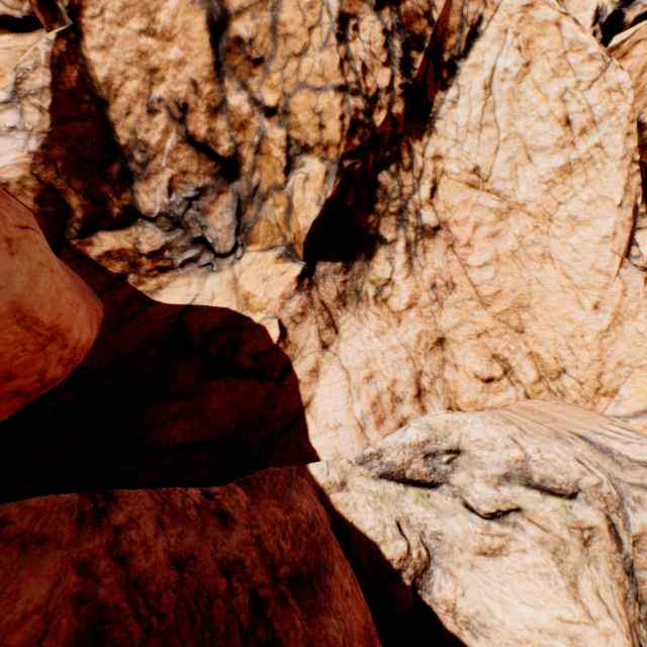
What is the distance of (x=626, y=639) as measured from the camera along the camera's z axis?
594 cm

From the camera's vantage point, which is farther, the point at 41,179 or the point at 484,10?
the point at 484,10

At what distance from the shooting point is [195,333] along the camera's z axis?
1084 cm

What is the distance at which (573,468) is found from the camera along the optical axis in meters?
7.08

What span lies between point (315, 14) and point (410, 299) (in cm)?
984

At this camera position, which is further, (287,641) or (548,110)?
(548,110)

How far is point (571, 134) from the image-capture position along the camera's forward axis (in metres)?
13.6

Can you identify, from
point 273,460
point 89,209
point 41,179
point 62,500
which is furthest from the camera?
point 89,209

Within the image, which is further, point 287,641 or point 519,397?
point 519,397

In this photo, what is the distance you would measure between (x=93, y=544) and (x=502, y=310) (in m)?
13.0

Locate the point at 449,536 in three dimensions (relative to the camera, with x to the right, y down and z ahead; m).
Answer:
(2.89, 4.89, 7.43)

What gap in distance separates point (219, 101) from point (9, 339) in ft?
36.9

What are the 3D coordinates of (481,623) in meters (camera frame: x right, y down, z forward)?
(3.32, 6.28, 6.78)

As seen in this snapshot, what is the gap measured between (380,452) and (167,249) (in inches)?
452

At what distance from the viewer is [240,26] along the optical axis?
10.9 metres

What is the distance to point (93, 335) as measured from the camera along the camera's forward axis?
6035mm

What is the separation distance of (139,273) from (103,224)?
2.13m

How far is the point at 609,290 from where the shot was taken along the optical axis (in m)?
12.1

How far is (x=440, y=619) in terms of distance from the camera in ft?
23.5

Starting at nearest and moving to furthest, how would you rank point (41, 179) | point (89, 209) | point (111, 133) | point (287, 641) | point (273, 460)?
1. point (287, 641)
2. point (273, 460)
3. point (41, 179)
4. point (89, 209)
5. point (111, 133)

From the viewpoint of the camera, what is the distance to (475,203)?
1301 centimetres

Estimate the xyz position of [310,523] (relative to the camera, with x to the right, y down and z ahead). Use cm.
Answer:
(-22, 341, 552)

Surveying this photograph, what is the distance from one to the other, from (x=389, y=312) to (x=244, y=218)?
272 inches
